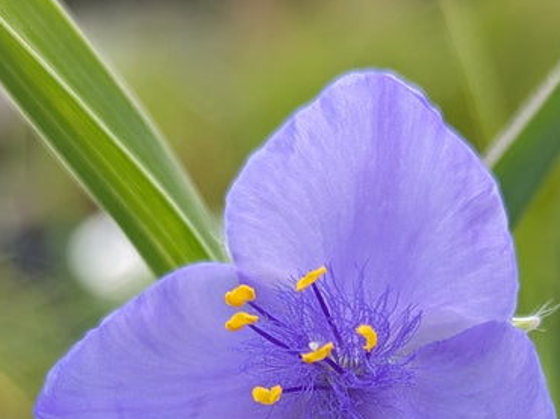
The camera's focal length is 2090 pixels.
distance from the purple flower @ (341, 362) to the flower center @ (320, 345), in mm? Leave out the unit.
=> 3
